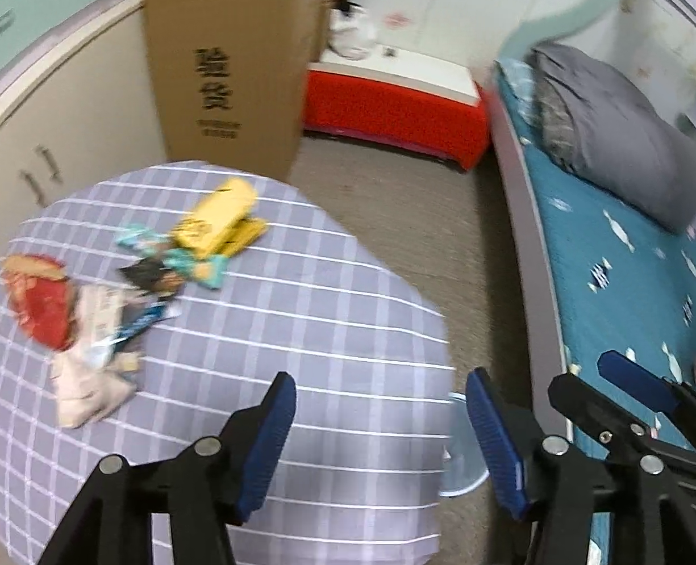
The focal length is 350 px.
**Find a red bench and give the pixel.**
(399, 109)

**Locate the grey checked cloth and estimate the distance from the camera (metres).**
(290, 342), 0.31 m

**Next, the distance between pixel (300, 365) and the teal wrapper near (188, 260). Answer in metres.**
0.14 m

**How far does the camera sit from pixel (338, 96) in metres?**
1.22 m

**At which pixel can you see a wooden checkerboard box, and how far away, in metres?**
not in the image

**What's the straight distance from the yellow packet near (216, 217) over to pixel (397, 407) in metres?**
0.24 m

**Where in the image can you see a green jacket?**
no green jacket in view

